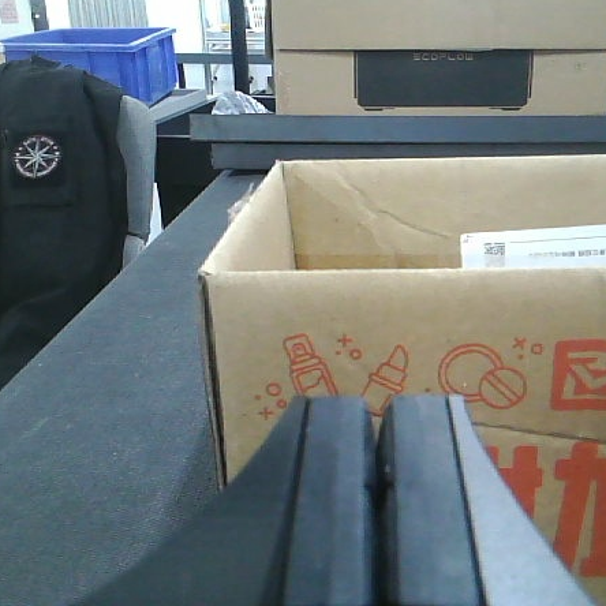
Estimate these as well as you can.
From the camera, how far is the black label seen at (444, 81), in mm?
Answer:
949 millimetres
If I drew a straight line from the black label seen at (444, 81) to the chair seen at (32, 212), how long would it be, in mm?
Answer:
677 millimetres
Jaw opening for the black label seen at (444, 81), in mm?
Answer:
74 millimetres
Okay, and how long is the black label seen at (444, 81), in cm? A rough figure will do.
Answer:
24 centimetres
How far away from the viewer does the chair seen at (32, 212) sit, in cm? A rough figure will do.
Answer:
108 centimetres
